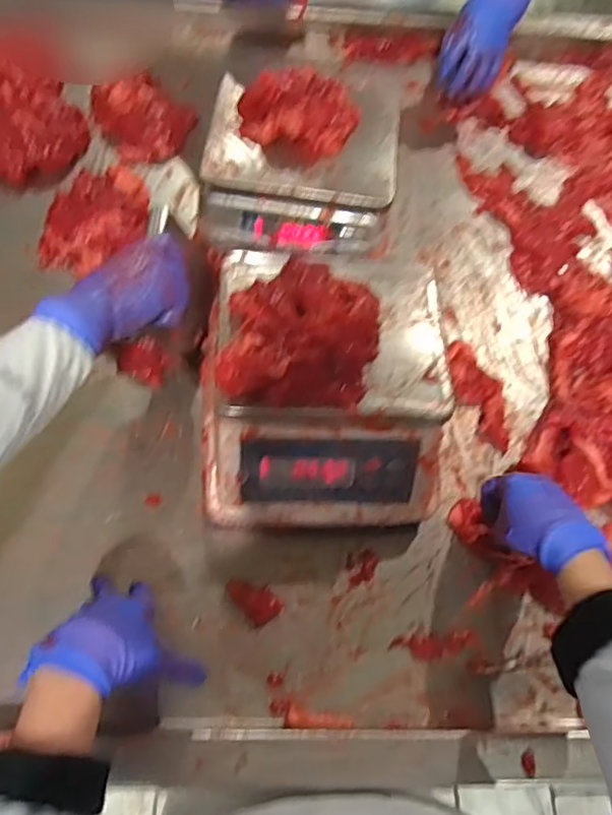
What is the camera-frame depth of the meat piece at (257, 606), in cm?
57.2
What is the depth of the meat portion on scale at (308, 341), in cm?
51.0
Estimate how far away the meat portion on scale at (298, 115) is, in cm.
68.5
